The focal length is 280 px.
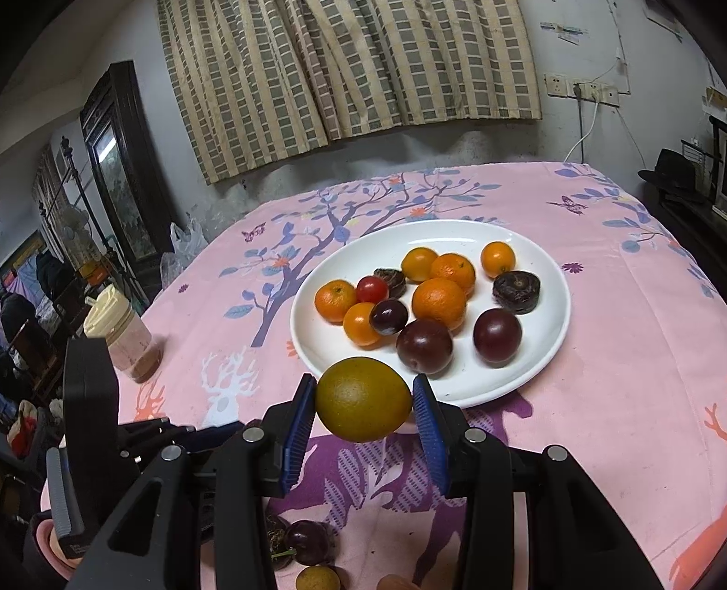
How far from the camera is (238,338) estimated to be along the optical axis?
308mm

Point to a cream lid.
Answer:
(107,311)

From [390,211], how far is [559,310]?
0.334 meters

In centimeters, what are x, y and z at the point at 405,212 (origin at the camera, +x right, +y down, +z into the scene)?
(6.8, -13.3, 44.5)

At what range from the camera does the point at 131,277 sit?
5.071ft

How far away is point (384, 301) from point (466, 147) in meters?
0.971

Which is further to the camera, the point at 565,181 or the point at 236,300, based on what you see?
the point at 565,181

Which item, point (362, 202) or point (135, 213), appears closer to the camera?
point (362, 202)

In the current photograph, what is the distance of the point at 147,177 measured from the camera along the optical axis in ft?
3.675

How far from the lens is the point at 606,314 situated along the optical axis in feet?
0.622

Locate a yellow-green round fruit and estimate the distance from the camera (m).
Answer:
(363, 402), 0.102 m

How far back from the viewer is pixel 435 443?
0.076 metres

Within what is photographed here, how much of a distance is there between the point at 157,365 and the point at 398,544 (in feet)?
1.214

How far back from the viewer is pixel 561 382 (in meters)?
0.165

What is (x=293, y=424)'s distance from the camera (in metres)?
0.082

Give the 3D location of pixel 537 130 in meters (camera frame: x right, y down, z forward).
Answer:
(0.638, -0.621, 0.776)

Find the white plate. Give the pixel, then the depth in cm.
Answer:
(550,350), 15.7 cm

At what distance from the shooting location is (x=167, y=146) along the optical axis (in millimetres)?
1136

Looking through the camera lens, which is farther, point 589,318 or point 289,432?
point 589,318

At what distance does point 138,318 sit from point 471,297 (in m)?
0.411
